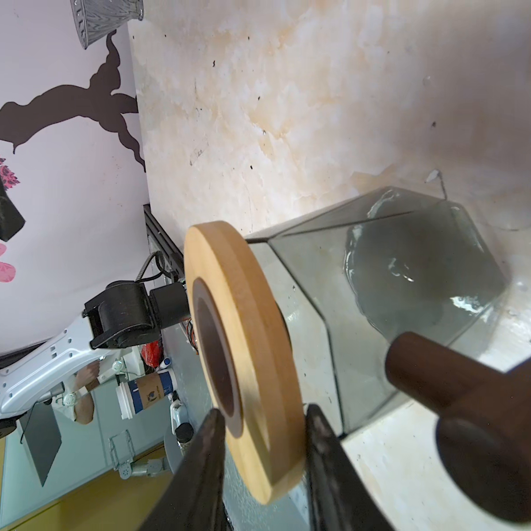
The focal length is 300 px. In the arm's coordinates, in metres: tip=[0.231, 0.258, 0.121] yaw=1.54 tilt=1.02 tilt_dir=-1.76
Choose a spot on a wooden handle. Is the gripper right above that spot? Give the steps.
Wooden handle: at (526, 425)
Spot straight below the gripper: (258, 422)
Gap right in the image ~ 0.053 m
Gap up in the image ~ 0.034 m
Image right, in the arm's axes = (cos(yaw), sin(yaw)) = (cos(1.54), sin(1.54)) = (0.031, 1.000)
Image up, in the arm's axes = (-sin(yaw), cos(yaw)) = (-1.000, 0.031)
Move = gap right * image right + gap up * image up = 0.053 * (0.031, 1.000) + 0.034 * (-1.000, 0.031) = (-0.032, 0.054) m
Target = tip + move = (0.231, 0.258) + (-0.032, 0.054) = (0.199, 0.312) m
Length of the move = sqrt((-0.032)**2 + 0.054**2) = 0.063 m
Lined up (within 0.02 m)? 0.063 >= 0.02, so no
